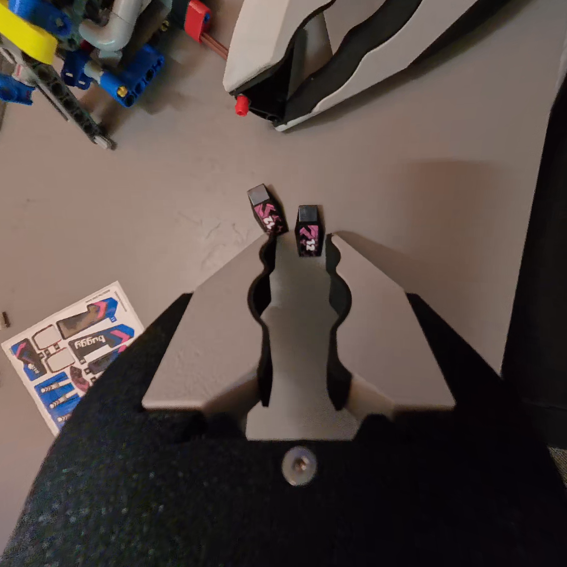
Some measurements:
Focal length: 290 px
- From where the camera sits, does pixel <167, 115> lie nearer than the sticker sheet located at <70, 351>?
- yes
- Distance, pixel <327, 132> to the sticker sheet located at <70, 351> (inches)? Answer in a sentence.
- The direct distance between pixel <327, 132> and the sticker sheet located at <70, 351> works out to 7.5 inches.
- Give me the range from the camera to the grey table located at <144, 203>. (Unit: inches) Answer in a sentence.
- The depth of the grey table located at <144, 203> is 6.4 inches.
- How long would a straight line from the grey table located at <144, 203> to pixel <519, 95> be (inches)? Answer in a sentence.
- The real-world distance between the grey table located at <144, 203> and pixel <519, 95> is approximately 7.9 inches.
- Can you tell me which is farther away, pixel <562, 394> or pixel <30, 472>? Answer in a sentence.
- Comparing how far pixel <562, 394> and pixel <30, 472> are from the camera, the farther is pixel <30, 472>.
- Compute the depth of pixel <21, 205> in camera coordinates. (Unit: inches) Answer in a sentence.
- From the lens, pixel <21, 205> is about 6.7 inches away.
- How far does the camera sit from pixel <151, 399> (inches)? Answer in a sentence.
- Pixel <151, 399> sits 2.7 inches from the camera.
